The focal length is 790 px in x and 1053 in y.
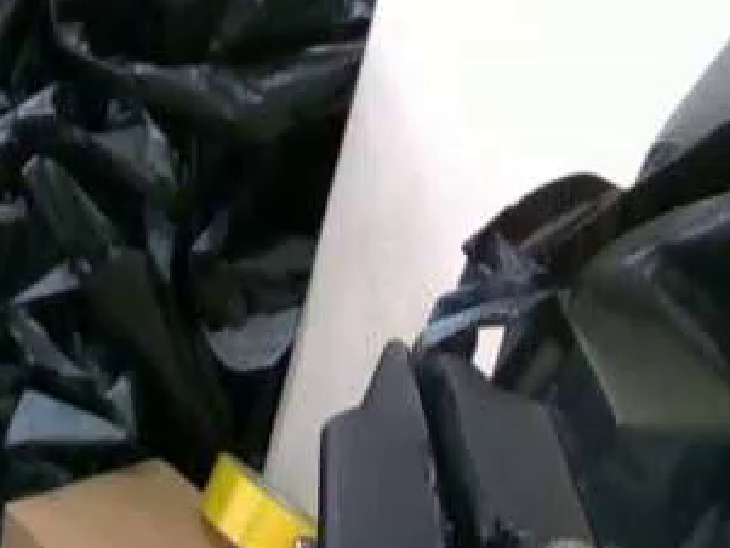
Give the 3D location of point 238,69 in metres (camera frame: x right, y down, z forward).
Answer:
(-0.113, -0.136, 0.718)

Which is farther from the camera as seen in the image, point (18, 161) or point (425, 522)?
point (18, 161)

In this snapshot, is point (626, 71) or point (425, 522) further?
point (626, 71)

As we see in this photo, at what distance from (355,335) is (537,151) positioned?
226 millimetres

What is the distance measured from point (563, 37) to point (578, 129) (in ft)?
0.18

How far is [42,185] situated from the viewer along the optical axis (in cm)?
67.4

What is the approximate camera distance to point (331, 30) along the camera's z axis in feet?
2.52

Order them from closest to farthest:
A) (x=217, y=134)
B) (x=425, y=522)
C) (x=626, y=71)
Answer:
(x=425, y=522) < (x=626, y=71) < (x=217, y=134)

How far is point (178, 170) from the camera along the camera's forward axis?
70.3 cm

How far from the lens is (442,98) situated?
685 mm

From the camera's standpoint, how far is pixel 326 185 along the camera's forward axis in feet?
2.57

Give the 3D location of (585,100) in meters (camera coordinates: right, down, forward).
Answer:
(0.157, -0.092, 0.579)

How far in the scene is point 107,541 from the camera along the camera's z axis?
63.8cm

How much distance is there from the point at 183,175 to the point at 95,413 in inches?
7.20

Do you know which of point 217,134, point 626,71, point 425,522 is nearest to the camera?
point 425,522

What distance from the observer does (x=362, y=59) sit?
766mm

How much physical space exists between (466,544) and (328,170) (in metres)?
0.69

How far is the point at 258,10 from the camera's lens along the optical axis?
2.398 ft

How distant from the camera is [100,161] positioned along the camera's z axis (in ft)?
2.25

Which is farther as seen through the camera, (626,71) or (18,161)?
(18,161)

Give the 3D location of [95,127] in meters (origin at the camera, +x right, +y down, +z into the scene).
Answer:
(-0.241, -0.098, 0.708)

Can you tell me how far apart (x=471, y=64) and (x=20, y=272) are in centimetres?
42.8

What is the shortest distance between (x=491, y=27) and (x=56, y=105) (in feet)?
1.24
